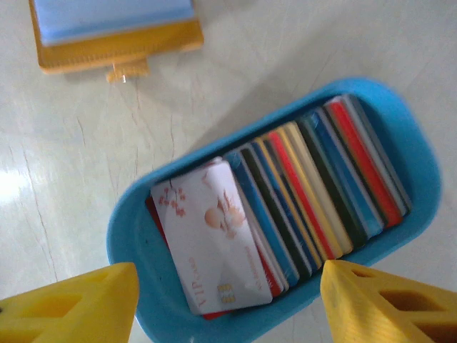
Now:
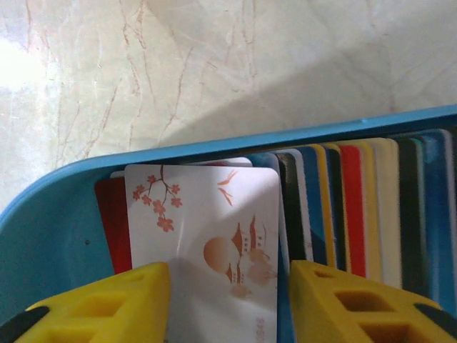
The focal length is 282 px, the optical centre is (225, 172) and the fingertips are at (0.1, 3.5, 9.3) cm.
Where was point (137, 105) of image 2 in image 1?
[151, 153]
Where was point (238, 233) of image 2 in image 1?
[219, 202]
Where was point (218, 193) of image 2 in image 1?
[202, 184]
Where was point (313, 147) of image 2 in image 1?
[257, 141]
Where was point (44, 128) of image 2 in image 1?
[104, 184]
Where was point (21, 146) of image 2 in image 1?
[94, 198]
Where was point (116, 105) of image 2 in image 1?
[139, 158]
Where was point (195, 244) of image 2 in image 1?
[199, 217]
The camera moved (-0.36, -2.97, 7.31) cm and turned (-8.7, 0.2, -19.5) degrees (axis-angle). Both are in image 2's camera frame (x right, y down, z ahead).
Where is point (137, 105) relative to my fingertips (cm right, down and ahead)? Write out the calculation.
In image 1: (151, 153)
Lens distortion: small
Corrected for the turn = (151, 153) rotated by (8.7, -0.2, 19.5) degrees = (166, 85)
Parallax in x = 166 - 137 = 29 px
Pixels from centre = 166 - 225 = -59 px
Depth = (focal length · move right - pixels from centre · move ahead) / parallax = (282 · (-0.36) - (-59) · 7.31) / 29 = (-101.52 - (-431.29)) / 29 = 329.77 / 29 = 11.4 cm
Right of the camera = (x - centre x) · depth / focal length = (137 - 225) · 11.4 / 282 = -3.6 cm
Down from the camera = (y - centre y) · depth / focal length = (105 - 172) · 11.4 / 282 = -2.7 cm
Offset = (right, down, depth) - fingertips = (-3.6, -2.7, 11.4) - (0.1, 3.5, 9.3) = (-3.7, -6.2, 2.1) cm
Between the fingers? no
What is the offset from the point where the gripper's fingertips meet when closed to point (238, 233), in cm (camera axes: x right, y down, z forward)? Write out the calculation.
In image 1: (219, 202)
Lens distortion: small
Corrected for the turn = (219, 202) rotated by (8.7, -0.2, 19.5) degrees = (216, 156)
Parallax in y = 156 - 233 = -77 px
Pixels from centre = 156 - 172 = -16 px
Depth = (focal length · move down - pixels from centre · move ahead) / parallax = (282 · (-2.97) - (-16) · 7.31) / (-77) = (-837.54 - (-116.96)) / (-77) = -720.58 / (-77) = 9.4 cm
Right of the camera = (x - centre x) · depth / focal length = (238 - 225) · 9.4 / 282 = 0.4 cm
Down from the camera = (y - centre y) · depth / focal length = (233 - 172) · 9.4 / 282 = 2.0 cm
Offset = (right, down, depth) - fingertips = (0.4, 2.0, 9.4) - (0.1, 3.5, 9.3) = (0.3, -1.5, 0.1) cm
Between the fingers? maybe
